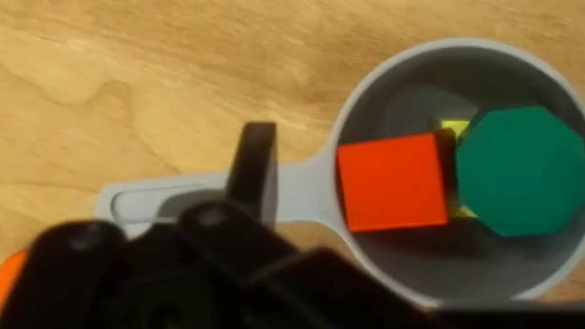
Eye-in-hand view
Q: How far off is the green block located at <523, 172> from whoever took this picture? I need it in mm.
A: 212
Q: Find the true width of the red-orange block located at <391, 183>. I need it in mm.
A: 32
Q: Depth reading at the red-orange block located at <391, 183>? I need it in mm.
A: 216
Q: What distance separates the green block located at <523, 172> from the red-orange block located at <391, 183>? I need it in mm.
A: 40
